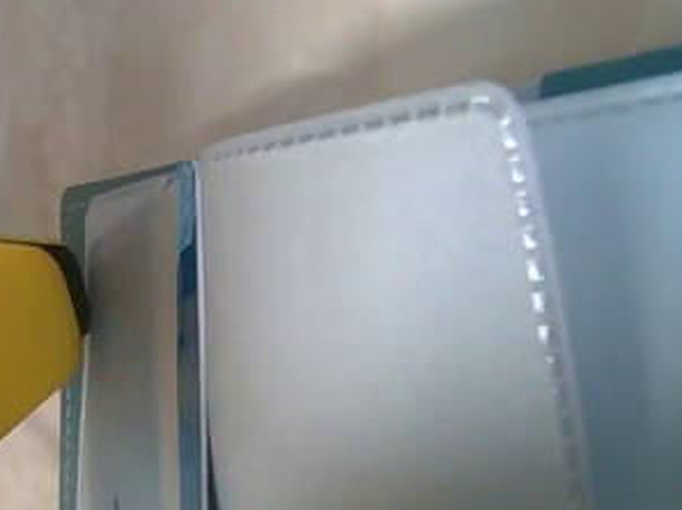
- the surface at (129, 205) distance from viewpoint: 12.7 cm.
- camera range to the surface at (407, 272): 8.1 cm.
- the surface at (256, 449) distance from viewpoint: 9.5 cm.
- foreground pick, the surface at (134, 501) vs the surface at (373, 74): The surface at (373, 74).
- the surface at (136, 345) distance from viewpoint: 12.1 cm.
- the surface at (129, 205) → the surface at (407, 272) length: 5.8 cm.
